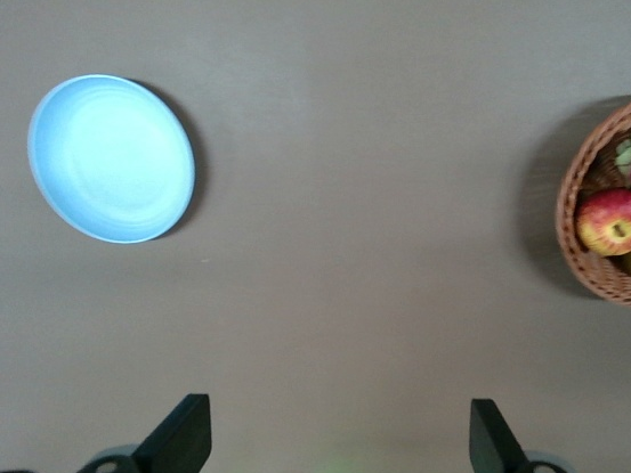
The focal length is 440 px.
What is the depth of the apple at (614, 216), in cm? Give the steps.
Physical span ~ 7.1 cm
Endpoints: (614, 189), (614, 255)
Apparent span = 255 - 189 = 66 px
Depth = focal length * physical span / apparent span = 440 * 7.1 / 66 = 47.3 cm
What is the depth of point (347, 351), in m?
0.612
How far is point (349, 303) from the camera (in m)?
0.591
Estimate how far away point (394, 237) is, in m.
0.560
